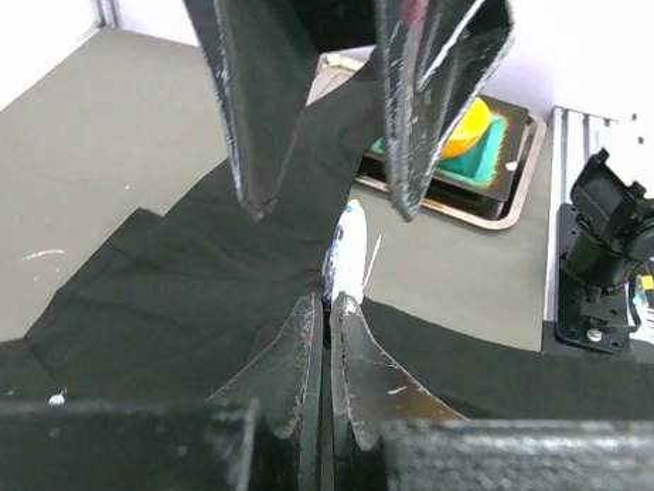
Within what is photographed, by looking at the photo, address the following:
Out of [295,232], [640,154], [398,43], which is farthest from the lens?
[295,232]

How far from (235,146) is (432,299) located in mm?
416

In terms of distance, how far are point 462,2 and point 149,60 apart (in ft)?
2.466

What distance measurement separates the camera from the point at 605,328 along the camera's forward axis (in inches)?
21.20

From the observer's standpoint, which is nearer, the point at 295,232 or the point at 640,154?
the point at 640,154

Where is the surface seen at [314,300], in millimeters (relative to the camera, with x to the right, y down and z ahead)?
(-3, 14, 142)

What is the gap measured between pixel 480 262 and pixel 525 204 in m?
0.120

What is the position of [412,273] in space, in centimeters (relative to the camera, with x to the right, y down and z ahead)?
(9.0, 3.0, 58.1)

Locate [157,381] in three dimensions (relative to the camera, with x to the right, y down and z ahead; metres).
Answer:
(-0.145, 0.116, 0.474)

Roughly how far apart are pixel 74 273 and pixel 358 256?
1.574 ft

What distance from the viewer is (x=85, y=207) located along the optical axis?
2.004ft

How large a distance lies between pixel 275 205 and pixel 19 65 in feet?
1.497

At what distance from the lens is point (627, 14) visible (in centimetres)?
69.3

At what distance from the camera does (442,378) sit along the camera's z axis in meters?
0.501

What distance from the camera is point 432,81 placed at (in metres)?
0.162

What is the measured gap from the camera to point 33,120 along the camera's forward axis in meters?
0.708

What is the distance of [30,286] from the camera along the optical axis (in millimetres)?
535

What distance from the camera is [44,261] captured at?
0.558 meters

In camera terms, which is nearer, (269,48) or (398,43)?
(398,43)

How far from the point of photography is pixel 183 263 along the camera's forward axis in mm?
557

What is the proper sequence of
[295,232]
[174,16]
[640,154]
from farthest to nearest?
[174,16] > [295,232] > [640,154]

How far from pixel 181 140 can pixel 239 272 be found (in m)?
0.236

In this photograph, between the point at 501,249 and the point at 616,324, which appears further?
the point at 501,249
